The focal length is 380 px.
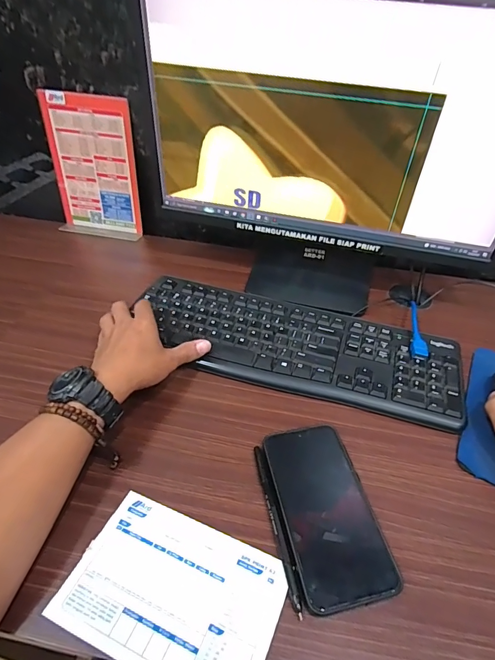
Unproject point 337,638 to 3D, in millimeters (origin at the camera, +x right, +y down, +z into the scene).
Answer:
(67, 230, 261)

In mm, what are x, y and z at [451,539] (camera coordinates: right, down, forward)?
(182, 188, 319)

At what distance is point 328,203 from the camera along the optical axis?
53.0cm

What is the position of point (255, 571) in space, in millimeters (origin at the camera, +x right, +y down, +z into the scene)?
(6, 198, 295)

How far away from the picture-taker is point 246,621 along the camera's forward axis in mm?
268

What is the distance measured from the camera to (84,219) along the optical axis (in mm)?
749

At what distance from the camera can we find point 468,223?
502 mm

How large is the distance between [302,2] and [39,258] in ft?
1.732

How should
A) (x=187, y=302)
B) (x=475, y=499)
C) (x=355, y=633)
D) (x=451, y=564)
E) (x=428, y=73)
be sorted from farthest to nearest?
1. (x=187, y=302)
2. (x=428, y=73)
3. (x=475, y=499)
4. (x=451, y=564)
5. (x=355, y=633)

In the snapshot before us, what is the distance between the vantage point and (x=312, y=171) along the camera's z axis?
514 millimetres

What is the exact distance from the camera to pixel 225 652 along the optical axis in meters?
0.254

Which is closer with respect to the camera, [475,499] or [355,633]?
[355,633]

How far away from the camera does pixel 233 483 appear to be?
35.4 centimetres

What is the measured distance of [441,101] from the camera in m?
0.436

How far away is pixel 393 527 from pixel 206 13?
0.577 meters

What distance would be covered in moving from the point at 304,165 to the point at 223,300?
0.208m

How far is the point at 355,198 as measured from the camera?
1.706 feet

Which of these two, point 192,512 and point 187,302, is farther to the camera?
point 187,302

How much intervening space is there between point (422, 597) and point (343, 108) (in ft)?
1.688

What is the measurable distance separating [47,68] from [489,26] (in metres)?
0.603

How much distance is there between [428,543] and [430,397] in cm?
15.9

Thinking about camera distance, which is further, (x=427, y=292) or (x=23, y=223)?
(x=23, y=223)

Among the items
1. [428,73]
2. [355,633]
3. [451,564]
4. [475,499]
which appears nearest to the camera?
[355,633]
